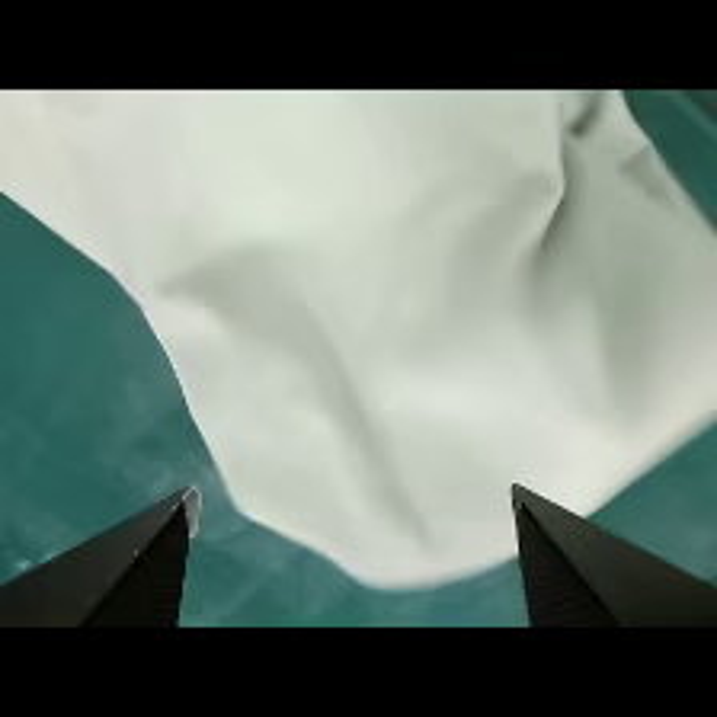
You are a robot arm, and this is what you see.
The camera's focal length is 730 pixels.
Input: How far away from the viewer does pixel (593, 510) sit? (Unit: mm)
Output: ~302 mm.
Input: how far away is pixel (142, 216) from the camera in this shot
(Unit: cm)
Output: ~28.2 cm.
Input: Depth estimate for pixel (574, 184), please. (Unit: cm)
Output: ~24.7 cm.
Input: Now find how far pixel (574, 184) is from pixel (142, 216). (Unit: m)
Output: ~0.157 m.
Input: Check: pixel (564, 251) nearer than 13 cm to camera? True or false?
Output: False.
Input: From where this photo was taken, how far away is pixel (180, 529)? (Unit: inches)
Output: ~6.3 in.
